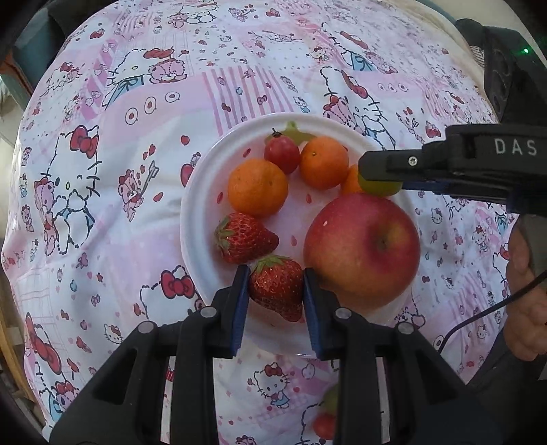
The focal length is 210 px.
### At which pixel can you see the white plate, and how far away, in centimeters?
(201,212), 14.1 cm

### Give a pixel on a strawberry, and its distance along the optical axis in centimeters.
(241,236), 12.7 cm

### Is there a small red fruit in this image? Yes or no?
Yes.

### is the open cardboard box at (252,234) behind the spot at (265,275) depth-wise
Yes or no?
Not in this picture.

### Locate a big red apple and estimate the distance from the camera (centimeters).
(362,245), 10.4 cm

